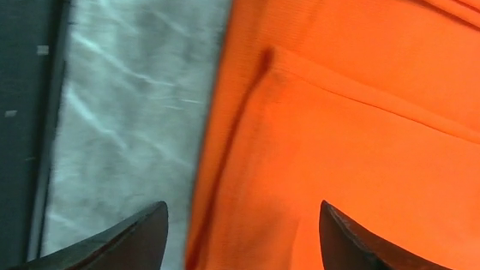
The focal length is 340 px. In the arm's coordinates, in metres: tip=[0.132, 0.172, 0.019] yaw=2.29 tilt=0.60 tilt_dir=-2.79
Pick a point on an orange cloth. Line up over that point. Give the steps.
Orange cloth: at (368, 93)
Where the gripper would land: (237, 202)
Gap right in the image ≈ 0.063 m
Gap up in the image ≈ 0.047 m
Image right, in the arm's axes = (cos(yaw), sin(yaw)) = (cos(2.29), sin(2.29)) = (-0.659, 0.752)
Image up, in the arm's axes = (-sin(yaw), cos(yaw)) = (-0.752, -0.659)
Move = gap right × image right + gap up × image up = 0.063 × (-0.659, 0.752) + 0.047 × (-0.752, -0.659) = (-0.077, 0.016) m
New position = tip + move = (0.132, 0.172) + (-0.077, 0.016) = (0.055, 0.188) m
Distance to move = √((-0.077)² + 0.016²) = 0.079 m
Lined up already (within 0.02 m)? 0.079 ≥ 0.02, so no
